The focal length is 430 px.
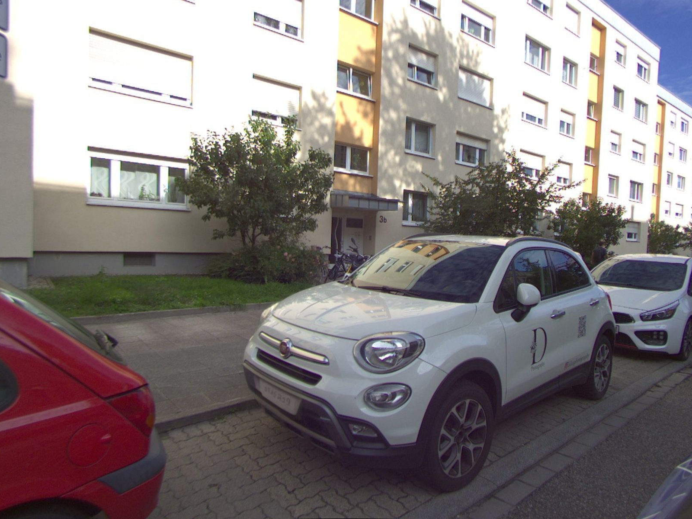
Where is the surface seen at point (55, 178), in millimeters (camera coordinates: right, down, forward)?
(-6845, -1834, 10104)

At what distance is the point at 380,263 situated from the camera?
4.13m

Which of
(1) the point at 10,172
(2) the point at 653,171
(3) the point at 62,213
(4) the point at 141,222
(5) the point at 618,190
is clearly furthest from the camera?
(2) the point at 653,171

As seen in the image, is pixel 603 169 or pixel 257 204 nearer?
pixel 257 204

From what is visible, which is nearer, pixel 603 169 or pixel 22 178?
pixel 22 178

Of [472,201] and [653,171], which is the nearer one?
[472,201]

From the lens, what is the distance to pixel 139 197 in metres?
11.7

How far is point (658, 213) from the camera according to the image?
3609cm

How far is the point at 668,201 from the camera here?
40895mm

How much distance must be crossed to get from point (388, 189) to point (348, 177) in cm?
167

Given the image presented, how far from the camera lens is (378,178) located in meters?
16.0

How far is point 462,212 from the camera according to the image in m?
14.9

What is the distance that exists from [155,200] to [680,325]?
39.0 ft

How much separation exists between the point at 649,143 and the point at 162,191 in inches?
1328

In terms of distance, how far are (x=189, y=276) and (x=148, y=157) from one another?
3.34 meters

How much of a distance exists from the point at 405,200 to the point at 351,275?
455 inches

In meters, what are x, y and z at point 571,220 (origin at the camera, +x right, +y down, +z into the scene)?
(11.59, -1.92, 22.01)

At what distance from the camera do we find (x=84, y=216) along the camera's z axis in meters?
10.5

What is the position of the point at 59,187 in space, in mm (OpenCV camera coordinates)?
(-6781, -1647, 10153)

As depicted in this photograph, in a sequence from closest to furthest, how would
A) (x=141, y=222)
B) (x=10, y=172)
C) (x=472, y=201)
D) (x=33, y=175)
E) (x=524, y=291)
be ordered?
(x=524, y=291) < (x=10, y=172) < (x=33, y=175) < (x=141, y=222) < (x=472, y=201)

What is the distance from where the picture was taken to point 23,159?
25.3 feet

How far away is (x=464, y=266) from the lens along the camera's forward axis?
4.45 m

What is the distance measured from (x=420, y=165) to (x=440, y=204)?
1.90 metres
